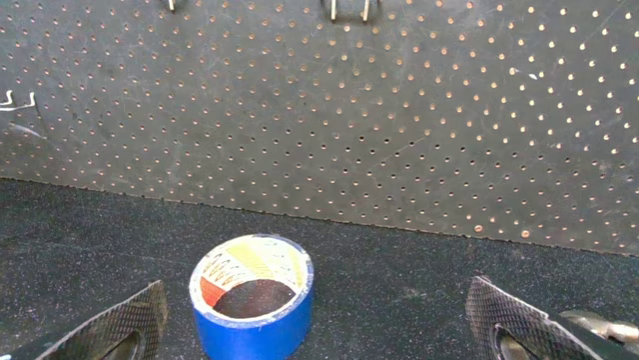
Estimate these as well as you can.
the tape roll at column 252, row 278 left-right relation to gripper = Left.
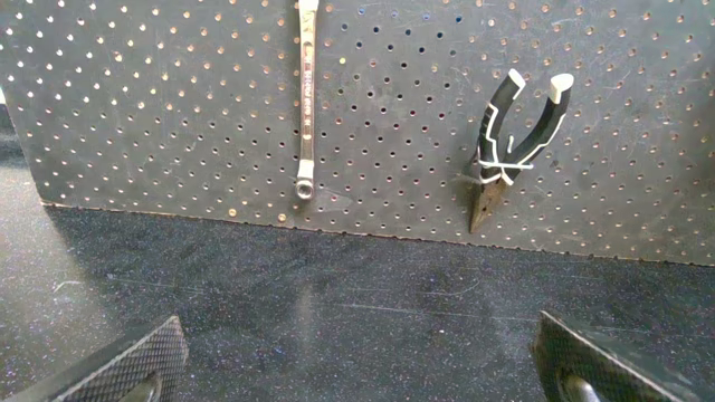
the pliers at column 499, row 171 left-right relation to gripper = Right.
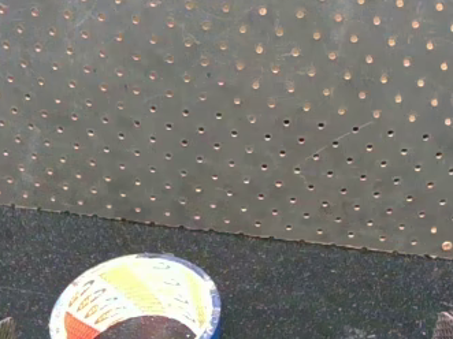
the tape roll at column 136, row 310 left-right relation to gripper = Left.
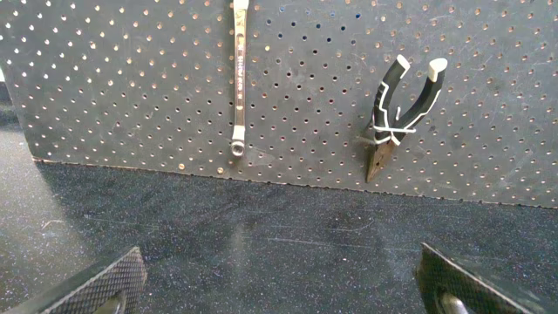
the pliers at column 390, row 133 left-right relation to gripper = Right.
